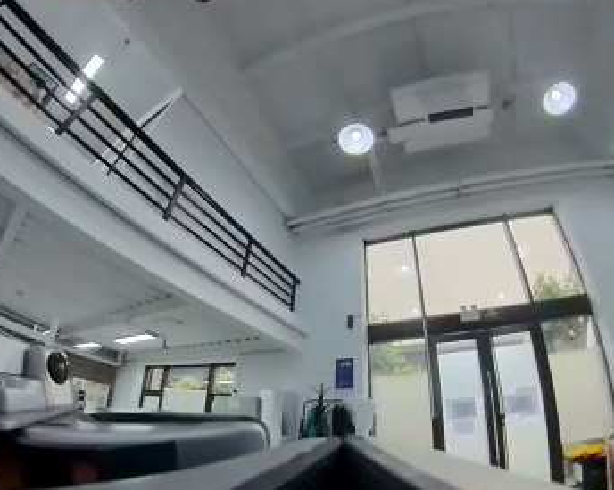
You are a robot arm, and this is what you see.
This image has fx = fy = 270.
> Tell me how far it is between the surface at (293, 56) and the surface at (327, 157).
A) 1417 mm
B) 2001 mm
B)
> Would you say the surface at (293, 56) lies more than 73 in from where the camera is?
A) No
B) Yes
B)
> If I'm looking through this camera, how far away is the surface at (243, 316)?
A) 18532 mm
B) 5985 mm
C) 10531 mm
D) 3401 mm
D)
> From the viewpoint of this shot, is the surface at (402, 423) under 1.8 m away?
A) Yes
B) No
B)
